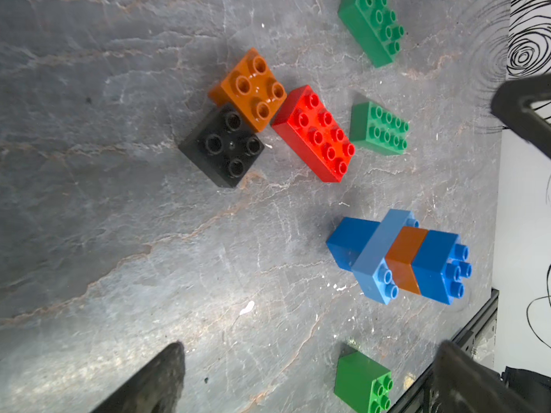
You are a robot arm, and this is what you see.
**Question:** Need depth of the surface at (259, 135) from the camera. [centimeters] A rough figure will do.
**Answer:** About 18 centimeters

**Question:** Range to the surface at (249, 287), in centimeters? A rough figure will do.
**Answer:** About 18 centimeters

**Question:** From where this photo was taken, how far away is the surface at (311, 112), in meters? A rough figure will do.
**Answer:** About 0.18 meters

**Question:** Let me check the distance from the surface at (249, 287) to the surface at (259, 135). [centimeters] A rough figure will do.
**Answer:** About 10 centimeters

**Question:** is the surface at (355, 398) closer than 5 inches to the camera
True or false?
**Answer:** False

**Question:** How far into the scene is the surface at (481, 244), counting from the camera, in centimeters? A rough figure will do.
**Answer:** About 48 centimeters

